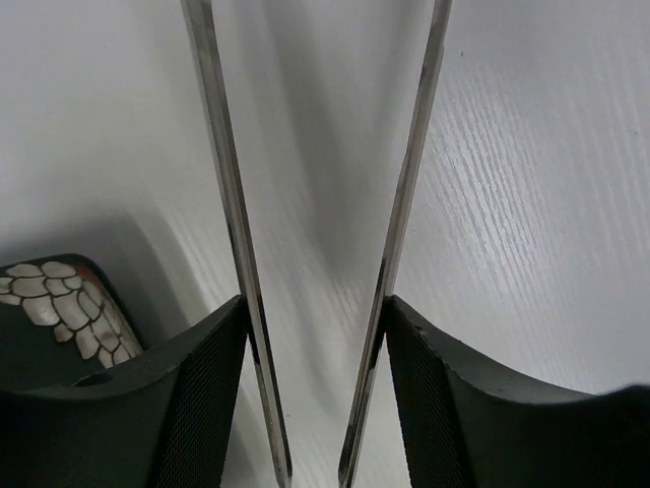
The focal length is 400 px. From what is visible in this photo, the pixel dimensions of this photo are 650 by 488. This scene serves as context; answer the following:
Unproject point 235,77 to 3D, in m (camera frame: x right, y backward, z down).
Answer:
(-0.036, -0.160, -0.068)

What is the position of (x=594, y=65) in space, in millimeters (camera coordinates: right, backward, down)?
(100, -146, -67)

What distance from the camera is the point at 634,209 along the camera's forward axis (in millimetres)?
160

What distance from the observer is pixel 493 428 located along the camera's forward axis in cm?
5.8

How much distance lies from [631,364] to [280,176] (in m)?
0.18

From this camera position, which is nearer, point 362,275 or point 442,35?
point 442,35

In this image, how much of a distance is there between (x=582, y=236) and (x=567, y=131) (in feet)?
0.14

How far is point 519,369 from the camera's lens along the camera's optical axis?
0.19 metres

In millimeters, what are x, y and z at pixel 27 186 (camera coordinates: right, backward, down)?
(-139, -185, -29)

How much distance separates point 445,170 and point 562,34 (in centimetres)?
6.3

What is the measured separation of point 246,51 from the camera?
15.7 centimetres

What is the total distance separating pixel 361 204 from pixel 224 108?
0.228 ft

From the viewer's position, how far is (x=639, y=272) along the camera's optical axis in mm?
168

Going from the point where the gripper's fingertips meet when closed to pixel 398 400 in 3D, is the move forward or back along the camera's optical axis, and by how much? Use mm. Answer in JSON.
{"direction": "back", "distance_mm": 24}

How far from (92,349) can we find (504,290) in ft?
0.65

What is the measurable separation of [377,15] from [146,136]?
4.21 inches

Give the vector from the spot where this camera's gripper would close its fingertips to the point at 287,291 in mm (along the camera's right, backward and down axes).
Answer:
(-14, -38, 0)

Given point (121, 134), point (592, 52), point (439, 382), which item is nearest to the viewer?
point (439, 382)

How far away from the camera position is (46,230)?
19.1 centimetres

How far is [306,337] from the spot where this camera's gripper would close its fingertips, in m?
0.05

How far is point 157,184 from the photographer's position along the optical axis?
178mm

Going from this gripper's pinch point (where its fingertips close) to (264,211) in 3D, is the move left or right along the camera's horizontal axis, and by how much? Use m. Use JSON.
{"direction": "left", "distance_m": 0.023}

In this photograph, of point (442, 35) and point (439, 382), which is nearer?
point (439, 382)

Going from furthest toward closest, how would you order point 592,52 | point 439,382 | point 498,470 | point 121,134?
point 121,134 → point 592,52 → point 439,382 → point 498,470

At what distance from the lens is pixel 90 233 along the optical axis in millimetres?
188

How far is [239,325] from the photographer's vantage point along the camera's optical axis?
0.13 meters

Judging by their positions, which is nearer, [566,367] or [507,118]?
[507,118]
